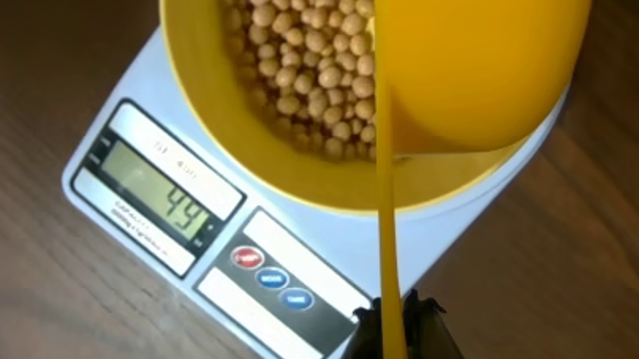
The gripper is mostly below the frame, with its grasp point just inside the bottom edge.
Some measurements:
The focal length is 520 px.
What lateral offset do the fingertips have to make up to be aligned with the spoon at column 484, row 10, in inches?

right: 0.7 inches

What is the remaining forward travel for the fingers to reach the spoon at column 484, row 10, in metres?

0.026 metres

